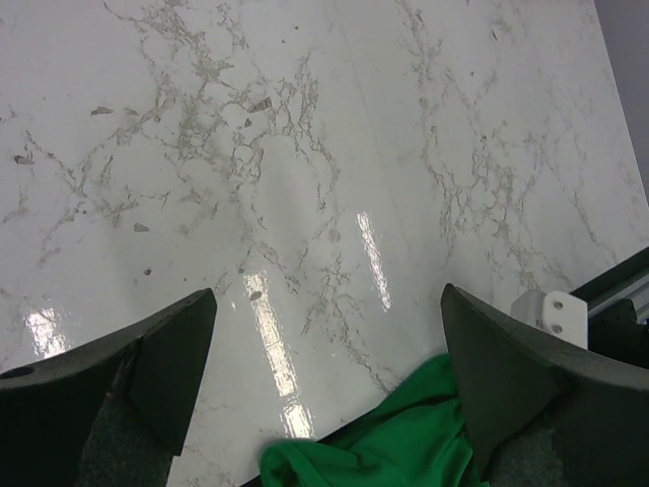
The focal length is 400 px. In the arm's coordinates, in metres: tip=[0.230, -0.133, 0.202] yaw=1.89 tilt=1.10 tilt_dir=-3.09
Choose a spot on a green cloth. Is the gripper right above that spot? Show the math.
Green cloth: at (411, 441)
Spot straight below the gripper: (220, 302)
Offset right in the picture ≈ 0.171 m
Offset up in the picture ≈ -0.126 m
Picture right, in the arm's axes = (cos(yaw), sin(yaw)) = (cos(1.89), sin(1.89)) = (-0.314, 0.949)
Picture up, in the arm's axes = (-sin(yaw), cos(yaw)) = (-0.949, -0.314)
Move = offset right × picture right + offset up × picture up = 0.171 × (-0.314, 0.949) + (-0.126) × (-0.949, -0.314) = (0.066, 0.202) m
Target = tip + move = (0.230, -0.133) + (0.066, 0.202) = (0.296, 0.069) m
Distance to move = √(0.066² + 0.202²) = 0.213 m
Lined up (within 0.02 m)? 0.213 ≥ 0.02, so no
